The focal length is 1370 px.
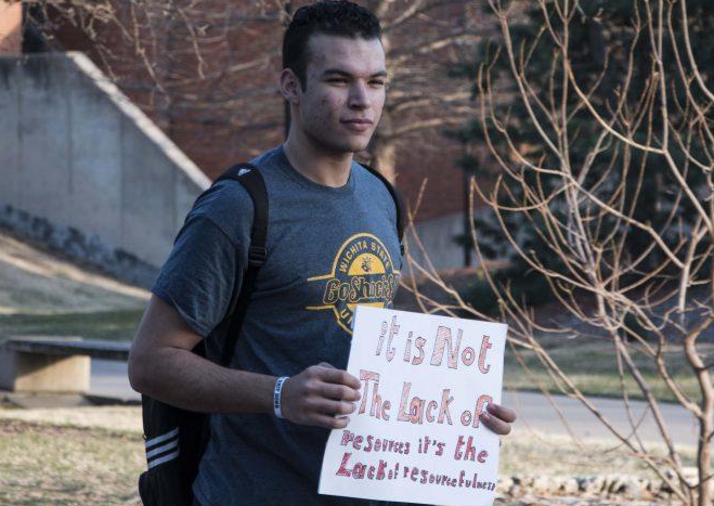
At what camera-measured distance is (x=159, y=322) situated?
2809 mm

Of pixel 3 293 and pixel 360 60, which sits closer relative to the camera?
pixel 360 60

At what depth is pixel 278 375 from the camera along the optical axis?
9.40 feet

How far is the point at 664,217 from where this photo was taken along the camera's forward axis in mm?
20225

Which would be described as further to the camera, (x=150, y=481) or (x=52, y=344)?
(x=52, y=344)

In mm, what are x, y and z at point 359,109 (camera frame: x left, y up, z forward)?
(-5, 304, 2912)

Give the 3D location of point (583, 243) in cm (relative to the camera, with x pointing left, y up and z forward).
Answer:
(-115, 5, 692)

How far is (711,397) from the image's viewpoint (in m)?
6.20

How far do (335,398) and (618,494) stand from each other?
15.1 ft

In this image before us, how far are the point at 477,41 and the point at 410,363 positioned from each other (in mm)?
21985

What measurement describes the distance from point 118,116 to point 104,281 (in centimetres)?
350

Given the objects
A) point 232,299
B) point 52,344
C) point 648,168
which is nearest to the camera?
point 232,299

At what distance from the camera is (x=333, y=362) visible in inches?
115

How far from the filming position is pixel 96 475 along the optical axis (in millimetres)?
7988

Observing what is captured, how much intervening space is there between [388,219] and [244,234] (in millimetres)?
479

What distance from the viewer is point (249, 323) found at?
2892 mm

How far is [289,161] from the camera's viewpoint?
2991 millimetres

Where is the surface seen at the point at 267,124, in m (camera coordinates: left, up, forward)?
(1.86, 2.67, 28.35)

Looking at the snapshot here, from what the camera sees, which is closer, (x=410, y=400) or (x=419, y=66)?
(x=410, y=400)

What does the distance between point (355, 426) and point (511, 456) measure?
674 centimetres

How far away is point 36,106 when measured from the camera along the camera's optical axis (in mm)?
28153

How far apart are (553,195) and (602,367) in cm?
988

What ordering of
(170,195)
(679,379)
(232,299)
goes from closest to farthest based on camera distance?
(232,299), (679,379), (170,195)
